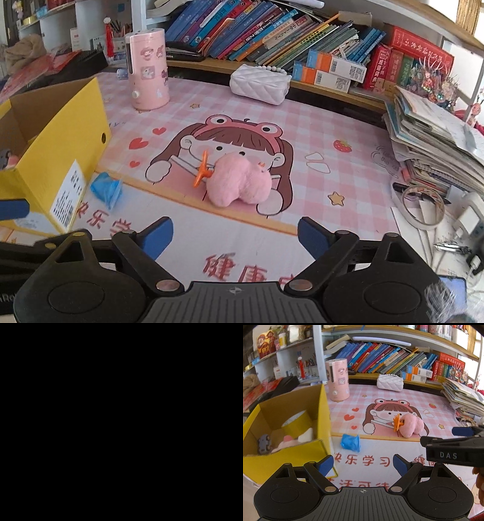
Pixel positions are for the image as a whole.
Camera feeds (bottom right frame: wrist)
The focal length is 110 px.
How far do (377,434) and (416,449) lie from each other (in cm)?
11.1

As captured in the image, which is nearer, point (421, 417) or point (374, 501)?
point (374, 501)

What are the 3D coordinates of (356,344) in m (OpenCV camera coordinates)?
(-0.042, -0.460, 0.483)

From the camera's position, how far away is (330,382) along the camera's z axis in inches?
14.72

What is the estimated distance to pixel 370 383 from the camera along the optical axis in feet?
1.854

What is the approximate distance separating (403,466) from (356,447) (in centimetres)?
15.6

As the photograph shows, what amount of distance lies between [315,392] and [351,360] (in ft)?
1.300

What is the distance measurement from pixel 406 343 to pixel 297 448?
2.086 ft

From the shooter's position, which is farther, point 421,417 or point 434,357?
point 434,357

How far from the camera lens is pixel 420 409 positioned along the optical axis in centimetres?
39.3

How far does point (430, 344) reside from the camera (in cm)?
48.7

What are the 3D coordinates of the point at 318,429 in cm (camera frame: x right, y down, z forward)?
(-6.0, 0.1, 13.9)

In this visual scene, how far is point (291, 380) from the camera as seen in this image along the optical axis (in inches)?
22.31

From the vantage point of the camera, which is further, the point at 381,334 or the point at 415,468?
the point at 381,334

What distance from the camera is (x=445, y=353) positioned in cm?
42.2

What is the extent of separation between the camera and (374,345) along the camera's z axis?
475 millimetres

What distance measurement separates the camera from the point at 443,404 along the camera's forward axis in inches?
17.21
